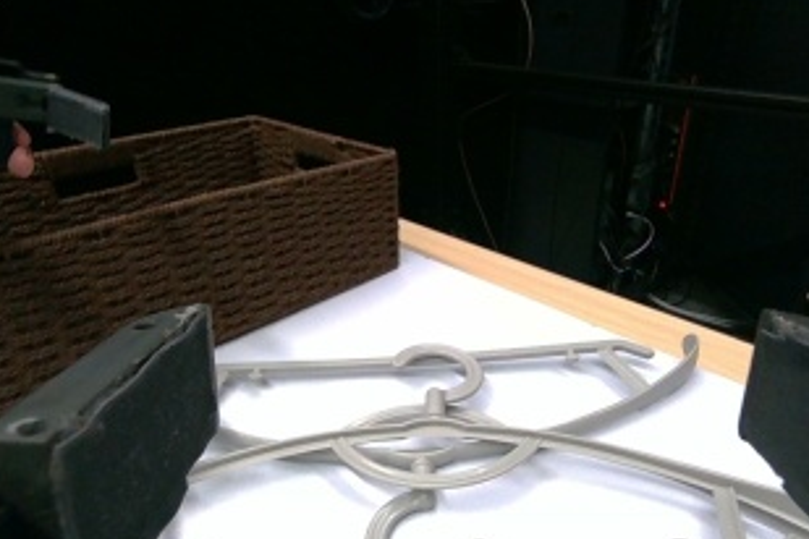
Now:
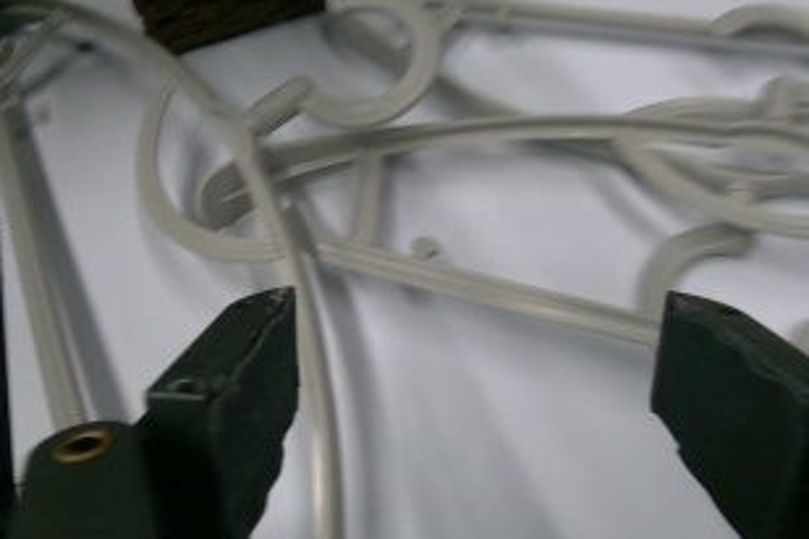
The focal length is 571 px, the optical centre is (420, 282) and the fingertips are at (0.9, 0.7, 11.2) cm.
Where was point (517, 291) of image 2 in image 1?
out of view
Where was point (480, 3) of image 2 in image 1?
[238, 368]
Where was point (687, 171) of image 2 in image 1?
[385, 459]
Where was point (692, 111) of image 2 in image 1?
[385, 418]
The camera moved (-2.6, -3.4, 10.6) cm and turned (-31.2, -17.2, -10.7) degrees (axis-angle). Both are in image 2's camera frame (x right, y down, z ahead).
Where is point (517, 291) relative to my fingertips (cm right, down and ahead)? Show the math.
Same point in image 1: out of view, so can't triangulate
Depth ≈ 20.5 cm
Right of the camera = (x − centre x) × depth / focal length = (517 − 420) × 20.5 / 571 = 3.5 cm
Down from the camera = (y − centre y) × depth / focal length = (291 − 282) × 20.5 / 571 = 0.3 cm
From the fingertips = (right, down, depth) − fingertips = (3.5, 0.3, 20.5) − (0.9, 0.7, 11.2) = (2.6, -0.4, 9.3) cm
Would the fingertips close on that exact spot? no
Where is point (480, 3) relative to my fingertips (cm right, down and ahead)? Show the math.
Same point in image 1: (238, 368)
Lens distortion: small
Without the rotation = (238, 368) rotated by (31.2, 17.2, 10.7) degrees = (429, 26)
Shift in x = 429 − 480 = -51 px
Pixels from centre = 429 − 420 = 9 px
Depth = (focal length × move right − pixels from centre × move ahead) / shift = (571 × (-2.6) − 9 × 10.6) / (-51) = (-1484.6 − 95.4) / (-51) = -1580 / (-51) = 31.0 cm
Right of the camera = (x − centre x) × depth / focal length = (480 − 420) × 31.0 / 571 = 3.3 cm
Down from the camera = (y − centre y) × depth / focal length = (3 − 282) × 31.0 / 571 = -15.1 cm
From the fingertips = (right, down, depth) − fingertips = (3.3, -15.1, 31.0) − (0.9, 0.7, 11.2) = (2.4, -15.8, 19.8) cm
Would the fingertips close on that exact spot? no
